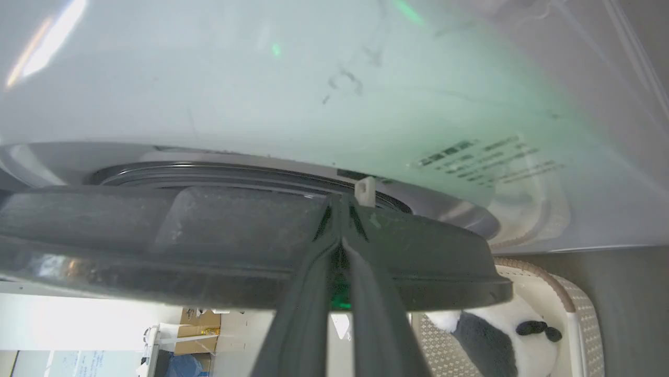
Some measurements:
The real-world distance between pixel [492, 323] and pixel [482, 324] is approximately 2 centimeters.
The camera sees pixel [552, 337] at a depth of 36 centimeters.
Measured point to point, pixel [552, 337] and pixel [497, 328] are 7 centimeters apart.
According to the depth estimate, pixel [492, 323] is 39 centimeters from the camera.
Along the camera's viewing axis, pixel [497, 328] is 38 centimeters out.
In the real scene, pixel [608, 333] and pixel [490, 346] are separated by 17 centimeters, point to point.
